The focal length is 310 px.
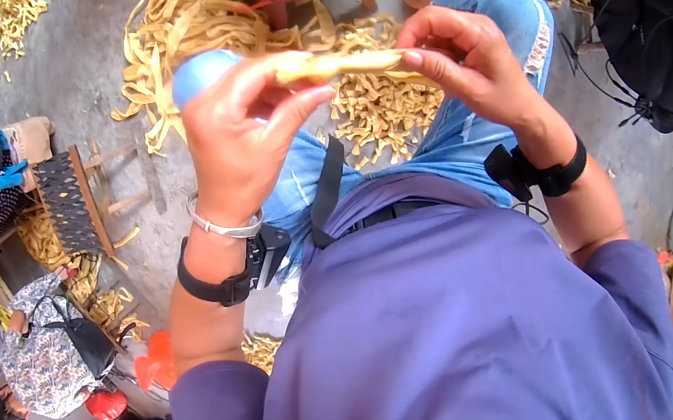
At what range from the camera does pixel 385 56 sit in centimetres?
19.5

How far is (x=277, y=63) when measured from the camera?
165 mm

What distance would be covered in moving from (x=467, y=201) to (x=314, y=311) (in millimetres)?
242

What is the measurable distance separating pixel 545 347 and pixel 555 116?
17.5 cm

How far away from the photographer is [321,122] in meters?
0.79

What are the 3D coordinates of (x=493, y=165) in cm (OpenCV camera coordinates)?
(15.8, -4.2, 27.9)

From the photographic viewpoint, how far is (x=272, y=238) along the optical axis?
28.5cm

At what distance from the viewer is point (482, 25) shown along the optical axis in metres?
0.16

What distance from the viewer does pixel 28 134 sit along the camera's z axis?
0.65m

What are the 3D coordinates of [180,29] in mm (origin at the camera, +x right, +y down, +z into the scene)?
(-382, -460, 603)

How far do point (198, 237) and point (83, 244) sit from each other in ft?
2.66

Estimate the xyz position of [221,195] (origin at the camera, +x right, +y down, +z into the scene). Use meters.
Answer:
(-0.072, -0.009, 0.184)

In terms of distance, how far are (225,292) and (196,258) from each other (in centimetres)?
4.4

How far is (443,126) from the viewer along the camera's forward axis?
0.42 m

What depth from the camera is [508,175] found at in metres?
0.27

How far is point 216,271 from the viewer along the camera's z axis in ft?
0.74
